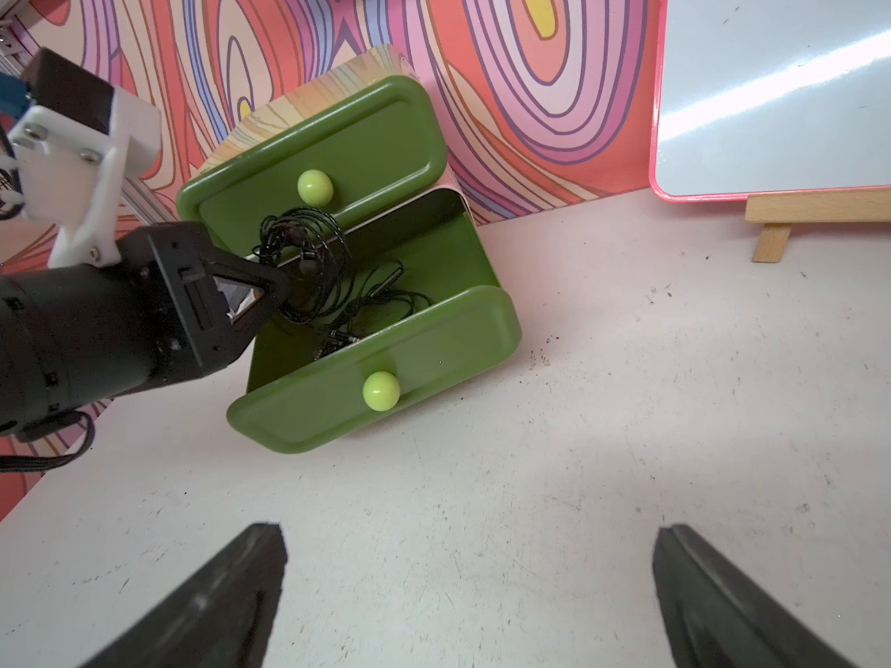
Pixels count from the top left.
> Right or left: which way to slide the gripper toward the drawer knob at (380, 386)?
left
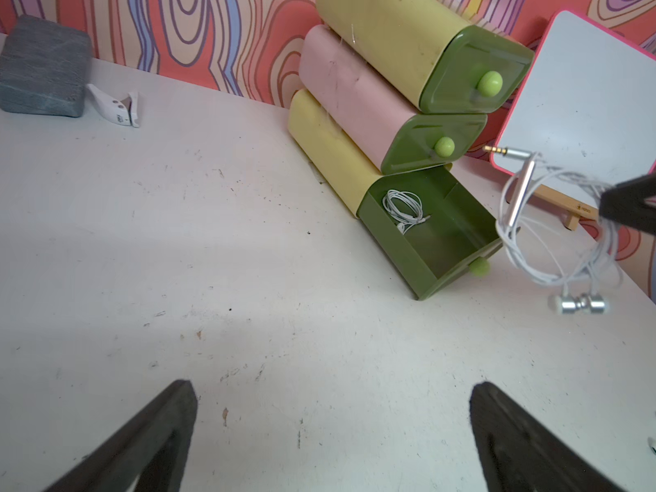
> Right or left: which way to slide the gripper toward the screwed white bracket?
left
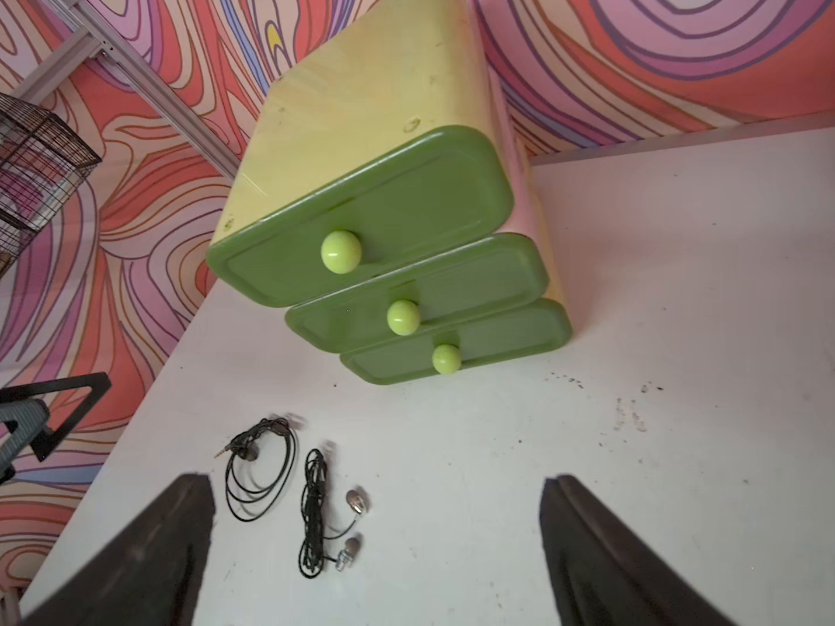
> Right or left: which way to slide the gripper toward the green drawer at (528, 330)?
right
